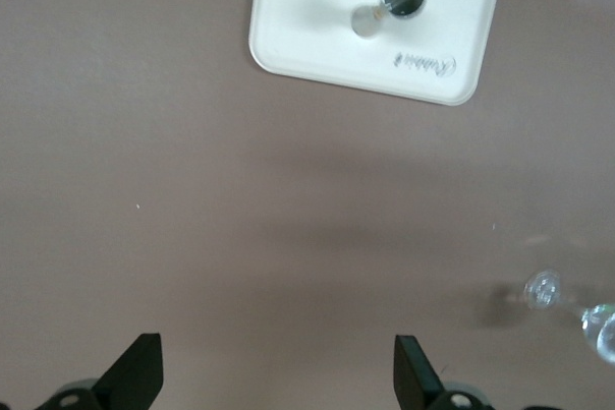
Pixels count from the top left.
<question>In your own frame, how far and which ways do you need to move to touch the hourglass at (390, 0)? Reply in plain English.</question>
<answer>9.7 cm right, 24.9 cm up and 24.7 cm forward, relative to the hand.</answer>
